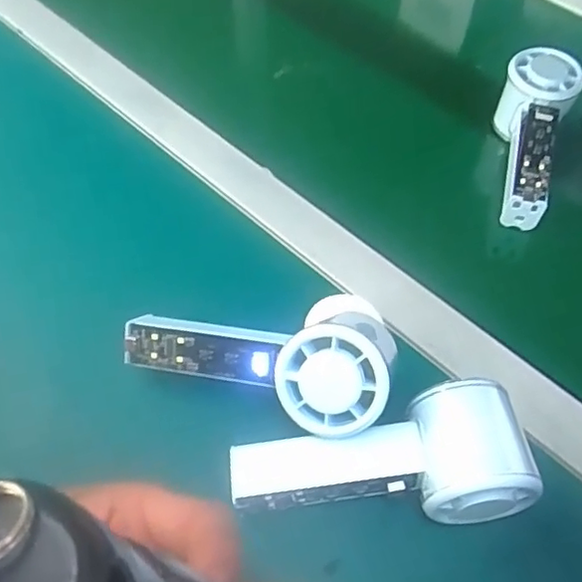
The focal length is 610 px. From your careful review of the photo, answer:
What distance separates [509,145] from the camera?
50.6cm

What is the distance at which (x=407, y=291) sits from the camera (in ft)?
1.363

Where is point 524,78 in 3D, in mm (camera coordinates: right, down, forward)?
(181, -165, 473)

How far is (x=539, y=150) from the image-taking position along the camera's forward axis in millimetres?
446

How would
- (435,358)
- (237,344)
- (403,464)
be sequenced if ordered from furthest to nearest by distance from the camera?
(435,358), (237,344), (403,464)

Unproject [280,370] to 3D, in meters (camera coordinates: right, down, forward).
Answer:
(-0.006, 0.041, 0.313)

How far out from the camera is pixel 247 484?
0.308 meters

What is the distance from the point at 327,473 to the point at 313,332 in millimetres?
71

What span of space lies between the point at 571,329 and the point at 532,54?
269mm

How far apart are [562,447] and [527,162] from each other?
20.5 cm

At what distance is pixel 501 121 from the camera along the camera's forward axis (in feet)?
1.648

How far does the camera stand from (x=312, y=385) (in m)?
0.309

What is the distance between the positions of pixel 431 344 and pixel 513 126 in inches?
8.44

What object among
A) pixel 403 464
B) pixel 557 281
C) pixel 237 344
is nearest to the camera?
pixel 403 464

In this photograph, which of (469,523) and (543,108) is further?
(543,108)

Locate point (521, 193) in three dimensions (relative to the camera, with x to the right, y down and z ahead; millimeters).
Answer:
(163, -69, 431)

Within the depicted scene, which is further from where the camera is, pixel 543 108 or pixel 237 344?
pixel 543 108

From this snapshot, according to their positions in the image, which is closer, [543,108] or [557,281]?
[543,108]

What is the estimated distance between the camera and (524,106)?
472 millimetres

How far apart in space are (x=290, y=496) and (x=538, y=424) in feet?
0.517

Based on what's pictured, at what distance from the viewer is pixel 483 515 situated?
30.9cm

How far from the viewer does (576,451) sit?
0.348m

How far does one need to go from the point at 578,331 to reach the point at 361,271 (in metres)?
0.291
